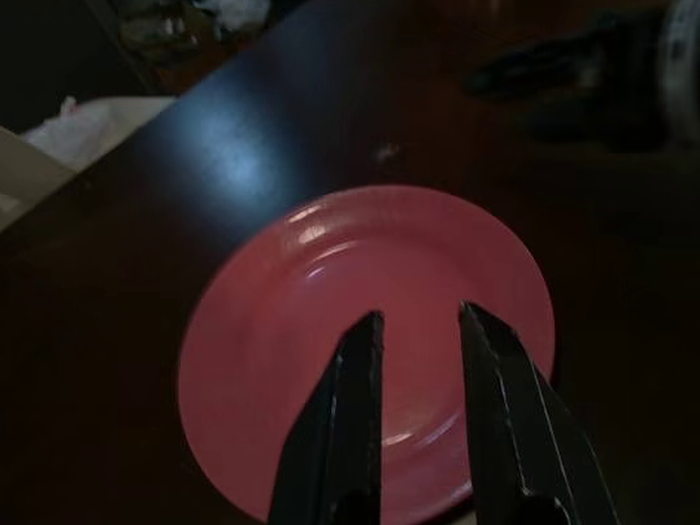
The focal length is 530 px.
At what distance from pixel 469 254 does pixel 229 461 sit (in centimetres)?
17.4

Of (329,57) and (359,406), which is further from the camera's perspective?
(329,57)

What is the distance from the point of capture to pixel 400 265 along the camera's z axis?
1.094ft

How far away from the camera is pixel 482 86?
0.308 metres

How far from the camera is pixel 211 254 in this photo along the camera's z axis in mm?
406

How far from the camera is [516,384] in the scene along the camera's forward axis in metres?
0.080

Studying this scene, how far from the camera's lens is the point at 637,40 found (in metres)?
0.241

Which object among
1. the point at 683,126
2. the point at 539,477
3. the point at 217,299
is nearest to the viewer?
the point at 539,477

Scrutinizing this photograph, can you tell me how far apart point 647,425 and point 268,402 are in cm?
19.6

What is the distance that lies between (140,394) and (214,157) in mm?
228

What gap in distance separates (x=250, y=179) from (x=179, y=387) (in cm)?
20.5

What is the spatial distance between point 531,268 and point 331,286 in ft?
0.408

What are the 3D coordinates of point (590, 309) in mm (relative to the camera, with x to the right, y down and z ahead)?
(133, 26, 288)

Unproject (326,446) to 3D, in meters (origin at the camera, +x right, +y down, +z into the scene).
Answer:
(-0.003, 0.025, 0.074)

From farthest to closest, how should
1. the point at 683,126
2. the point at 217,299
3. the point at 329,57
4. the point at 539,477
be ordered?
the point at 329,57 > the point at 217,299 > the point at 683,126 > the point at 539,477

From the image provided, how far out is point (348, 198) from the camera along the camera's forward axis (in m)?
0.360

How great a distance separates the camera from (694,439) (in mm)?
239

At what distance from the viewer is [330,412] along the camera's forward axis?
3.13 inches

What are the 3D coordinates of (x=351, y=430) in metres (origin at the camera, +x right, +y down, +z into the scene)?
(0.000, 0.024, 0.076)

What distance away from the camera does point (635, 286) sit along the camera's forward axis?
0.289 metres

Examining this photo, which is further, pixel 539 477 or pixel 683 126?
pixel 683 126

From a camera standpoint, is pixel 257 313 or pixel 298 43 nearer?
pixel 257 313

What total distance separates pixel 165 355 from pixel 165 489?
0.288 feet
